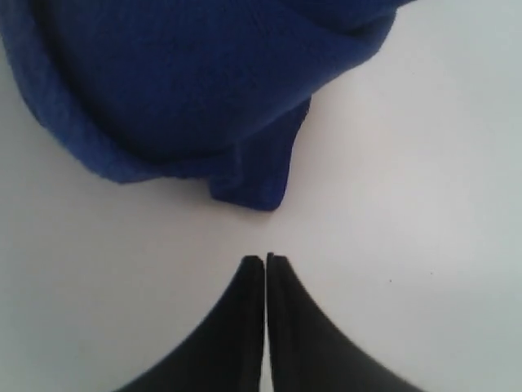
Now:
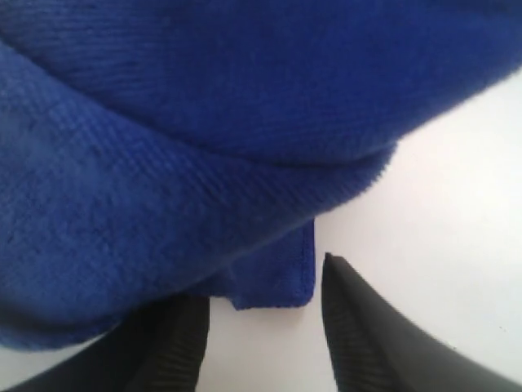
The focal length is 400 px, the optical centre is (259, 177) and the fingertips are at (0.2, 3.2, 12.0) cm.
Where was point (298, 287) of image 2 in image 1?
[269, 195]
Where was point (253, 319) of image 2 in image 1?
[225, 213]
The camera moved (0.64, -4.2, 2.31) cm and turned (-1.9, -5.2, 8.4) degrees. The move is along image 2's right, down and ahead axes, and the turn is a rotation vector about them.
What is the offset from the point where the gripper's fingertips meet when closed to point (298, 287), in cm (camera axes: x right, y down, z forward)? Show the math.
In image 1: (269, 195)
Lens distortion: small
With the camera's turn undone = (269, 195) rotated by (1.9, 5.2, -8.4) degrees = (307, 178)
Shift in y = 178 - 287 = -109 px
Pixels from centre = 178 - 177 = 1 px
Depth = (focal length * move down - pixels from centre * move ahead) / shift = (400 * (-4.2) - 1 * 2.31) / (-109) = (-1680 - 2.31) / (-109) = -1682.31 / (-109) = 15.4 cm
Right of the camera = (x - centre x) * depth / focal length = (298 - 259) * 15.4 / 400 = 1.5 cm
Down from the camera = (y - centre y) * depth / focal length = (287 - 177) * 15.4 / 400 = 4.2 cm
Offset = (right, down, depth) - fingertips = (1.5, 4.2, 15.4) - (0.2, 3.2, 12.0) = (1.3, 1.0, 3.4) cm
Between the fingers? no
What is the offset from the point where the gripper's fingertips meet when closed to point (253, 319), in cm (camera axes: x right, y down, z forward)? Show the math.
In image 1: (225, 213)
Lens distortion: small
With the camera's turn undone = (225, 213) rotated by (1.9, 5.2, -8.4) degrees = (266, 202)
Shift in y = 202 - 319 = -117 px
Pixels from centre = 202 - 177 = 25 px
Depth = (focal length * move down - pixels from centre * move ahead) / shift = (400 * (-4.2) - 25 * 2.31) / (-117) = (-1680 - 57.75) / (-117) = -1737.75 / (-117) = 14.9 cm
Right of the camera = (x - centre x) * depth / focal length = (253 - 259) * 14.9 / 400 = -0.2 cm
Down from the camera = (y - centre y) * depth / focal length = (319 - 177) * 14.9 / 400 = 5.3 cm
Offset = (right, down, depth) - fingertips = (-0.2, 5.3, 14.9) - (0.2, 3.2, 12.0) = (-0.4, 2.1, 2.9) cm
Between the fingers? no
